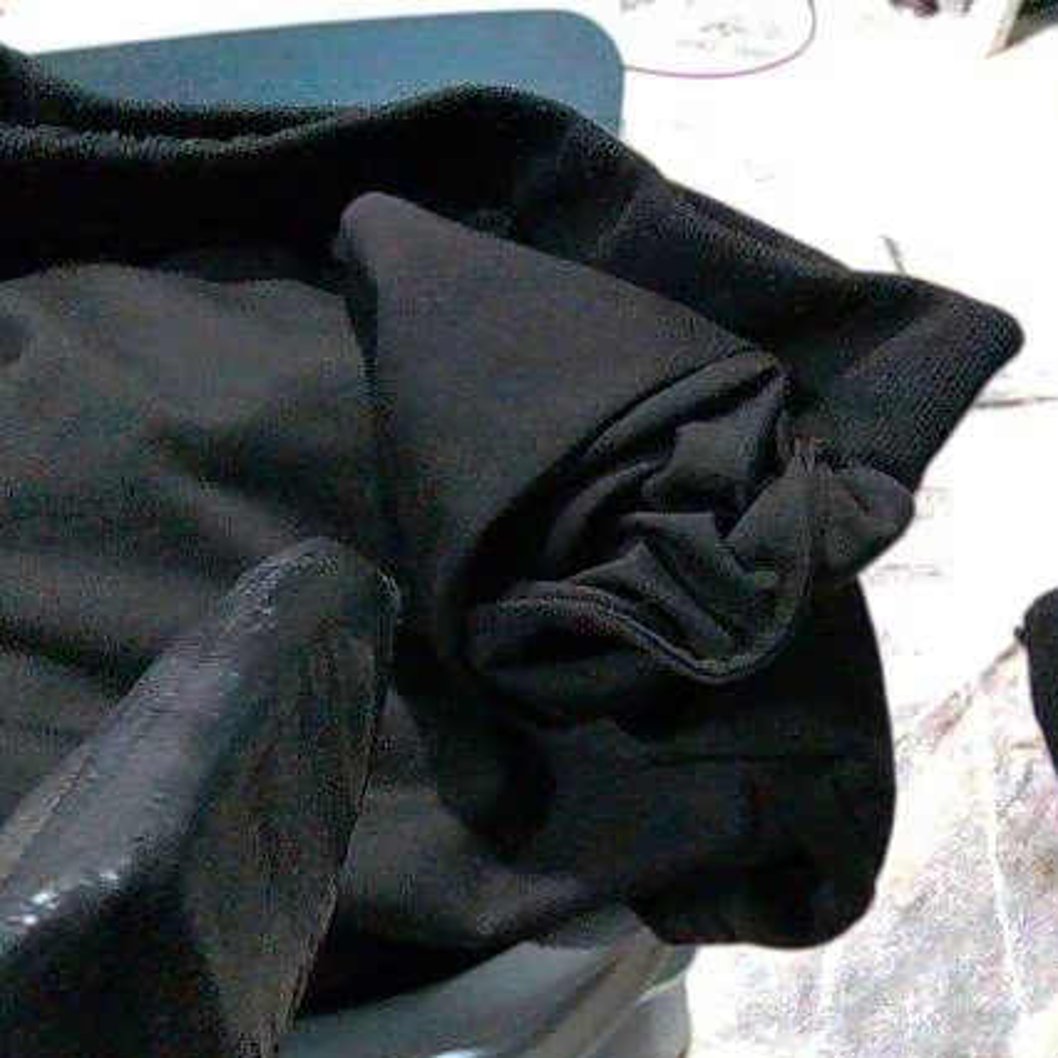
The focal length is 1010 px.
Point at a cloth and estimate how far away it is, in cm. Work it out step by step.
Location: (157, 346)
Opposite edges: (414, 943), (432, 99)
Size in the image = √((432 - 414)² + (943 - 99)²) = 844 px
Physical size ≈ 18.6 cm
Distance = focal length · physical size / size in the image = 1010 · 18.6 / 844 = 22.3 cm
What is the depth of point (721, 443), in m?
0.185
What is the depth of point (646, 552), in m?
0.182
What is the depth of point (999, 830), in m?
0.885
